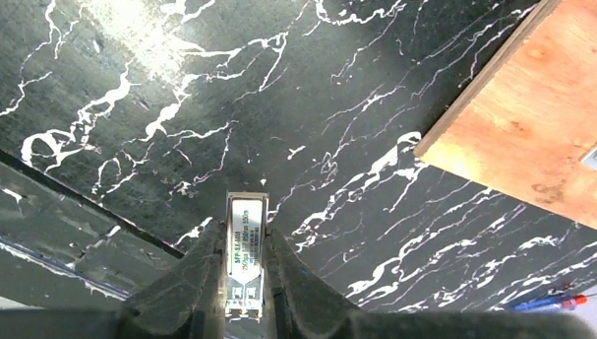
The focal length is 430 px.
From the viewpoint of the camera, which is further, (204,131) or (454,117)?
(454,117)

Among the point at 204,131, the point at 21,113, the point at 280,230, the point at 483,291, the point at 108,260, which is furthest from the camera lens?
the point at 483,291

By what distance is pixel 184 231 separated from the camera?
34.1 cm

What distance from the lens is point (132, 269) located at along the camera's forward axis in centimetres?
35.4

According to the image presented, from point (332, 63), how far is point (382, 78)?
1.67 inches

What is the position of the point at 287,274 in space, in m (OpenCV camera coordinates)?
(-0.003, 0.025, 0.099)

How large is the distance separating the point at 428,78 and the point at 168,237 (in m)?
0.235

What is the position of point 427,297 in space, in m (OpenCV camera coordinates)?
(0.162, 0.162, 0.553)

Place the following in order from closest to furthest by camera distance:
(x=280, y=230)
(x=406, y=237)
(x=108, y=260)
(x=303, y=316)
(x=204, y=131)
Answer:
(x=303, y=316) → (x=204, y=131) → (x=108, y=260) → (x=280, y=230) → (x=406, y=237)

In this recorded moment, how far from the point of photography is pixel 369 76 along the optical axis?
30.4cm

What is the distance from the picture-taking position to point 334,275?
1.492ft

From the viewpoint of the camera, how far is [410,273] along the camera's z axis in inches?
19.76

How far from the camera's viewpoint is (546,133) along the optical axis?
0.389 metres

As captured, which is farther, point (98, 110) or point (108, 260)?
point (108, 260)

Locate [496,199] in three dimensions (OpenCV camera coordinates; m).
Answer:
(0.201, 0.031, 0.457)

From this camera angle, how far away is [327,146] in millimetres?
333

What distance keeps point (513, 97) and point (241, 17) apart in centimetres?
22.3

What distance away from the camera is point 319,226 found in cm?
39.3

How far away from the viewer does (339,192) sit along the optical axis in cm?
37.2

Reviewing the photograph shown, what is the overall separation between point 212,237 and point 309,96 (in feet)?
0.610

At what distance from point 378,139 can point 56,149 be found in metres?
0.235

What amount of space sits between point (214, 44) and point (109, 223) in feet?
0.531
